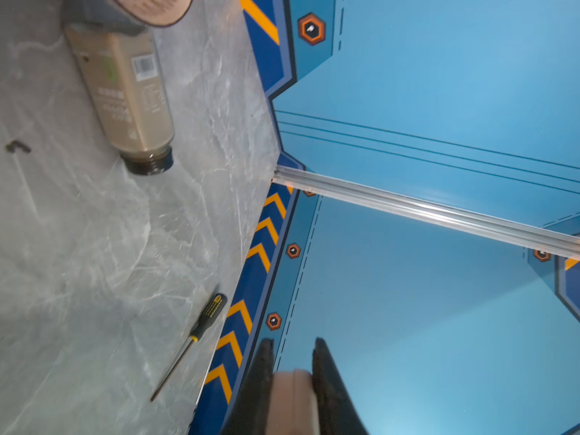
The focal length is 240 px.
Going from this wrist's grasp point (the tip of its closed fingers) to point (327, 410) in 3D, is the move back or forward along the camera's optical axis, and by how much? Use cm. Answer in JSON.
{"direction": "back", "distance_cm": 3.5}

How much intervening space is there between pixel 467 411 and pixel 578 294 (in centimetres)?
41.7

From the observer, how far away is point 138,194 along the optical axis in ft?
0.87

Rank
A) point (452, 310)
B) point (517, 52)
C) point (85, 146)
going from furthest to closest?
point (452, 310) → point (517, 52) → point (85, 146)

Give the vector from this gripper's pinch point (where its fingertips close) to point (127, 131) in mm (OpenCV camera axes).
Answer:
(-132, -114, 104)

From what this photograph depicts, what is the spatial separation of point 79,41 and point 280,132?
494 mm

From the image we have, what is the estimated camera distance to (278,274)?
738 mm

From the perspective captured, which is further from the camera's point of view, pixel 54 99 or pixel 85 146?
pixel 85 146

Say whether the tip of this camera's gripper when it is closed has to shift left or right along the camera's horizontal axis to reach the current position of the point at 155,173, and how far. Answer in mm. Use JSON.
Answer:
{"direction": "left", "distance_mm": 127}

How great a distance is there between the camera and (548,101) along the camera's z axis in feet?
1.16

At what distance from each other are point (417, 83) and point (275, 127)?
0.34 m

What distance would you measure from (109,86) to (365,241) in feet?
2.24

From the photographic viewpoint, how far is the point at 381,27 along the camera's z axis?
1.087ft

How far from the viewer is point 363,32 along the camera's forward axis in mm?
344

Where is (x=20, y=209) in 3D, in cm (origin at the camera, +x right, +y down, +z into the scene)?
(-18.7, -0.5, 17.1)

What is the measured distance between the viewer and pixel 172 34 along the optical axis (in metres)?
0.26

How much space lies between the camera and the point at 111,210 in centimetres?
23.9

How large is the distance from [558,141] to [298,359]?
58.2 centimetres

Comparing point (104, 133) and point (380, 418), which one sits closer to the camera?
point (104, 133)

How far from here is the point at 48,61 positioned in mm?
165

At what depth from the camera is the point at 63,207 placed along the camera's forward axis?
0.20 metres

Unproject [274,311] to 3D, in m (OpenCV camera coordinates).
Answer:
(-0.045, 0.254, 0.710)

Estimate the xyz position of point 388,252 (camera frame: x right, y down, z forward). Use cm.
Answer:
(29.3, 9.6, 72.1)

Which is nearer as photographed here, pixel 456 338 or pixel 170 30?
pixel 170 30

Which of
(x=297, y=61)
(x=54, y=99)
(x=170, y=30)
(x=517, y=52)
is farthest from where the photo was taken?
(x=297, y=61)

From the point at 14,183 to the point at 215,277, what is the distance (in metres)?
0.37

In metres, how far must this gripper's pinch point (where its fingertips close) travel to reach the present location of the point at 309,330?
0.64
